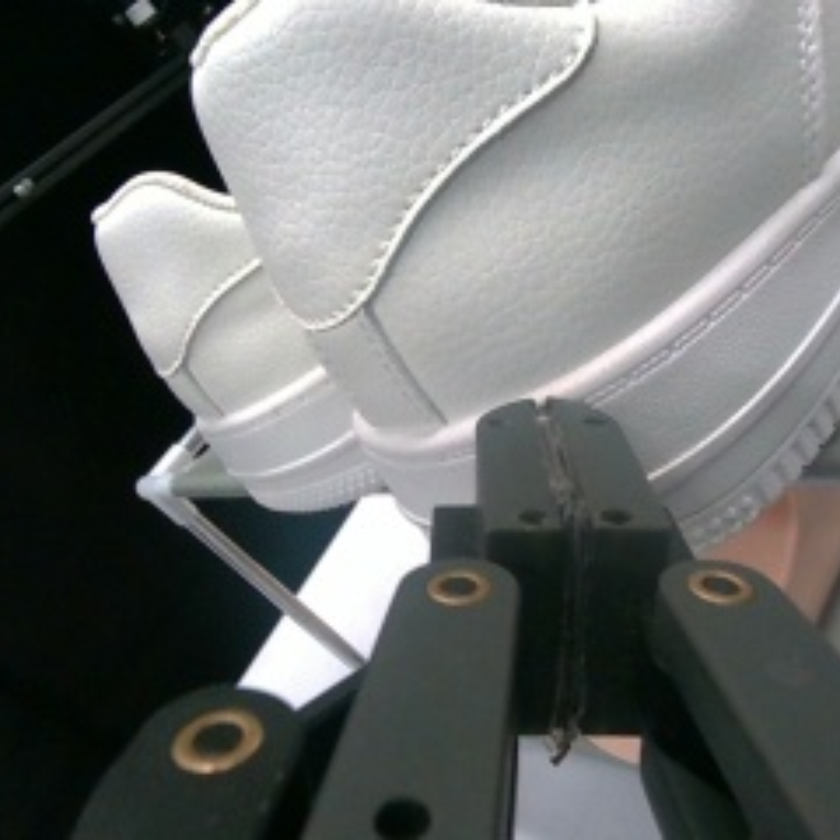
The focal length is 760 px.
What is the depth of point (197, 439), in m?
0.35
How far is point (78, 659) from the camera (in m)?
1.15
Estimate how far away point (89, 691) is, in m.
1.16
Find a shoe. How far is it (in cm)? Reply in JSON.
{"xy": [232, 358], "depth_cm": 18.8}
